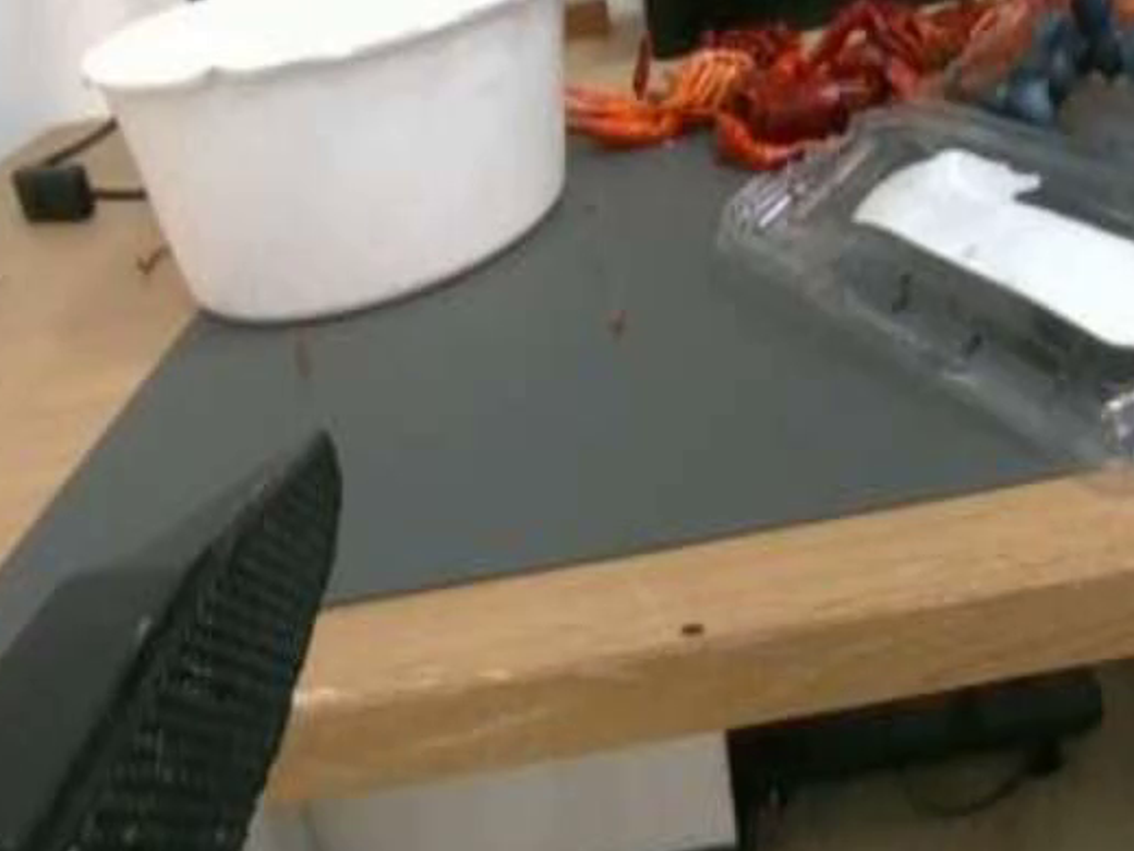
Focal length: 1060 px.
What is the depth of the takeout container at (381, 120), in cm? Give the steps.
True size ≈ 18.3 cm
Endpoints: (149, 194), (561, 64)
Apparent size = √((561 - 149)² + (194 - 64)²) = 432 px
Distance from the camera = focal length · true size / apparent size = 1060 · 18.3 / 432 = 44.9 cm
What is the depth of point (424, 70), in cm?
42.5
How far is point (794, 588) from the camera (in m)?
0.275
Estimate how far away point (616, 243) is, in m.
0.476
